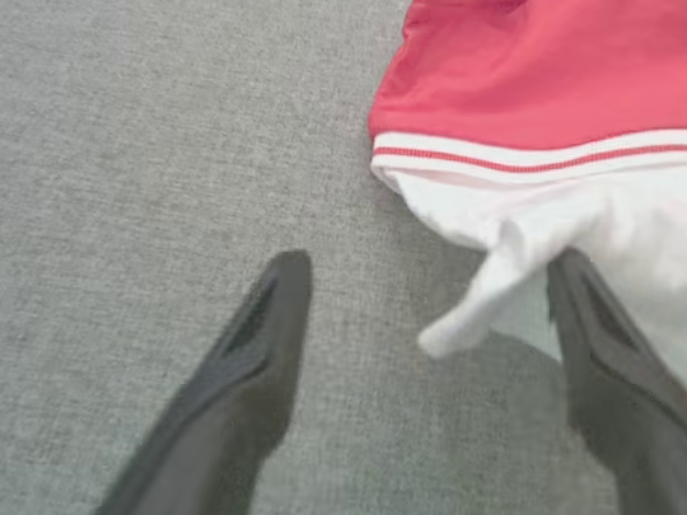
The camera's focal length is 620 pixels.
Q: The point at (615, 59) — depth in centimeters?
A: About 20.3 centimeters.
Q: The point at (317, 242) is how far from the point at (215, 431) in centimeters?
A: About 10.0 centimeters.
Q: Using depth, how far is the point at (615, 59) from the point at (68, 494) in centimeters?
A: About 20.2 centimeters.
